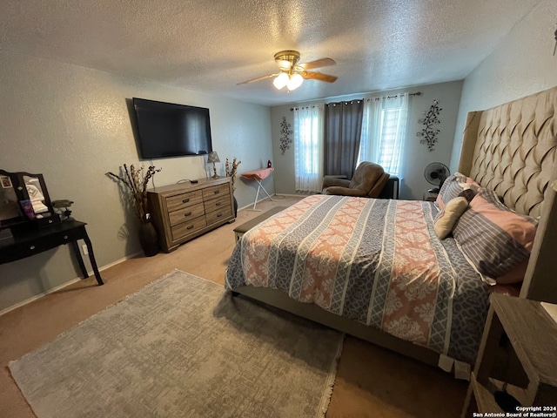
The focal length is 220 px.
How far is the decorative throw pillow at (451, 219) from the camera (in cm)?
161.8
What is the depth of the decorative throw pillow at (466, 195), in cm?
174.3
